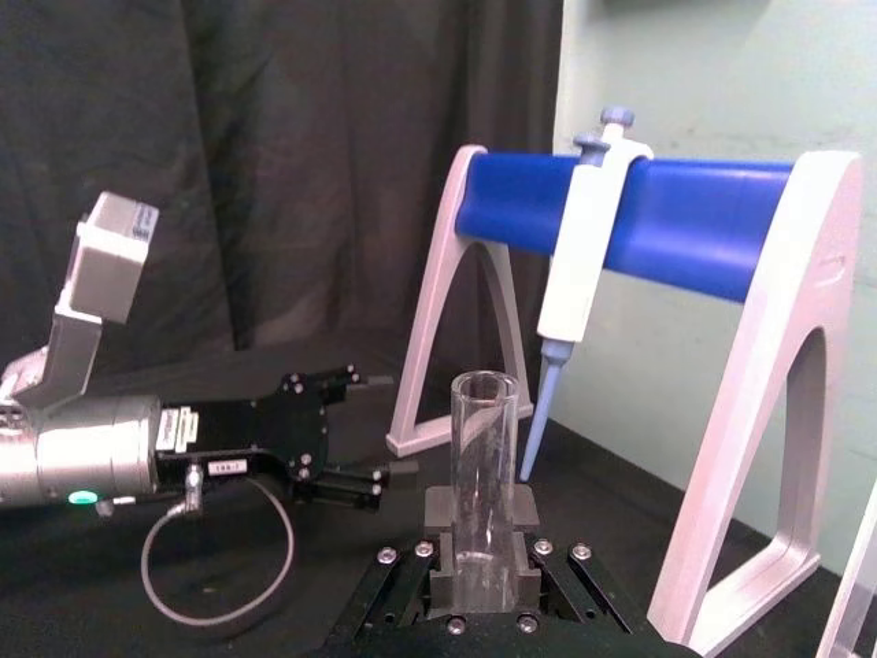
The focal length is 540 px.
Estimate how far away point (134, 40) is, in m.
0.570
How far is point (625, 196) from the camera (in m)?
0.322
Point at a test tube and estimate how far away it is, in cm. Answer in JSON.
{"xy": [470, 524], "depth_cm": 14.2}
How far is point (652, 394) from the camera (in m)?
0.848
